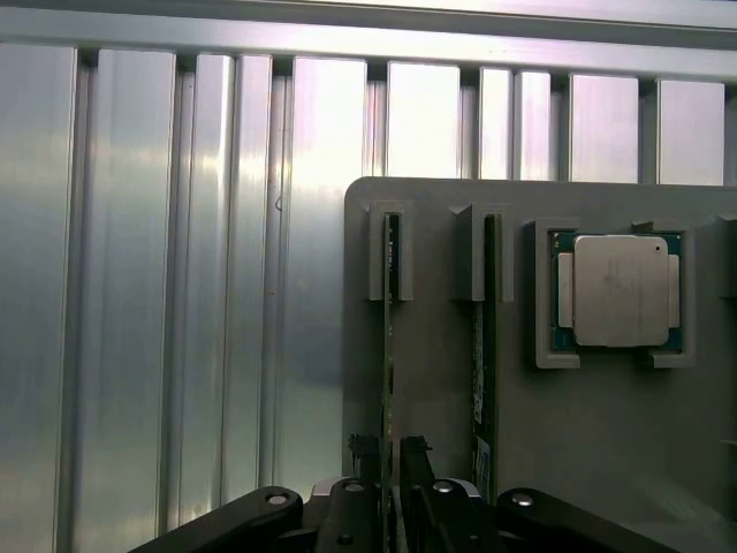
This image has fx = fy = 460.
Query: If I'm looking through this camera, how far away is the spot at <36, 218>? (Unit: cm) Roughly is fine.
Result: approximately 18 cm
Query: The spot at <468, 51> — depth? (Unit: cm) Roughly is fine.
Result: approximately 19 cm
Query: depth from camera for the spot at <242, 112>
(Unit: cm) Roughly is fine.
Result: approximately 19 cm
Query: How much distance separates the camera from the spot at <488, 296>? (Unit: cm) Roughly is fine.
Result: approximately 16 cm
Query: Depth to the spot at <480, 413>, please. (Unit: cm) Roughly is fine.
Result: approximately 17 cm
